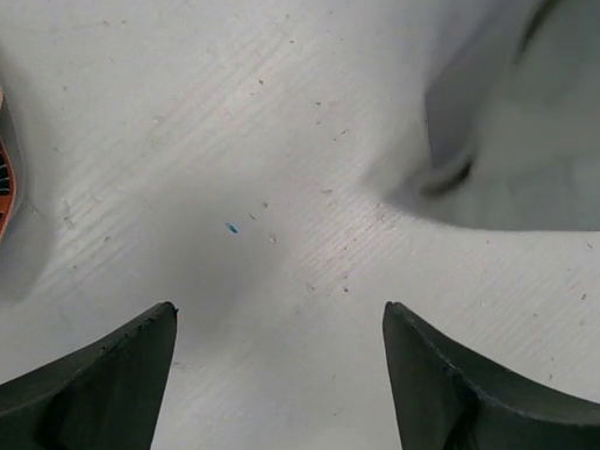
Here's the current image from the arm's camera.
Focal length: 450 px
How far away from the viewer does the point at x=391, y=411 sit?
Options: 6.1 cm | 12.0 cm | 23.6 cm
23.6 cm
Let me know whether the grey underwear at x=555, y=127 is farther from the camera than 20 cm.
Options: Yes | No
Yes
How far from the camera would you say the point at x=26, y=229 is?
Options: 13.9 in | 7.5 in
7.5 in
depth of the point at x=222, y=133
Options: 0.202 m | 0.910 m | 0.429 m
0.202 m
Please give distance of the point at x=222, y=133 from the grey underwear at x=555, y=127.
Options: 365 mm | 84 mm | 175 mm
175 mm
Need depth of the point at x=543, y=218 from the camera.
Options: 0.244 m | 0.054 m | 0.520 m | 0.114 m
0.244 m
